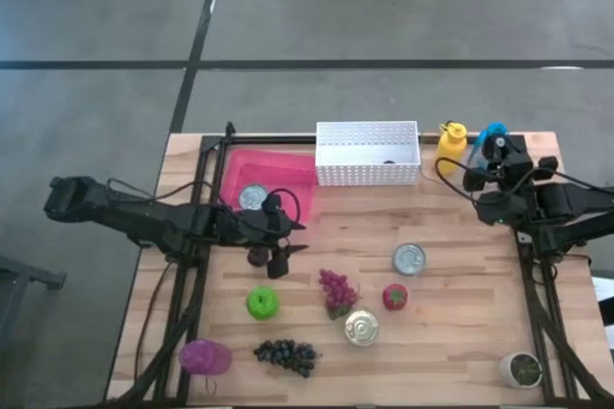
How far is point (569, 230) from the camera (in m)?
0.873
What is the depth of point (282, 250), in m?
0.844
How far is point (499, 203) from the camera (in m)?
0.695
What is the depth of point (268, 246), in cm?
84.3
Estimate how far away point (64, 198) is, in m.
0.715
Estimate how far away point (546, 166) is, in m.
0.773
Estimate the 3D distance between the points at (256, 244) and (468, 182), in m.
0.469
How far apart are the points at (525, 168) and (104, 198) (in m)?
0.790
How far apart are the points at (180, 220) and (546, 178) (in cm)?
75.0
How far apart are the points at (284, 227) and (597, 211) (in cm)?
60.4
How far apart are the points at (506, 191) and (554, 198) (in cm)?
9.3
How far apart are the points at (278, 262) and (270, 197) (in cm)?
15.3
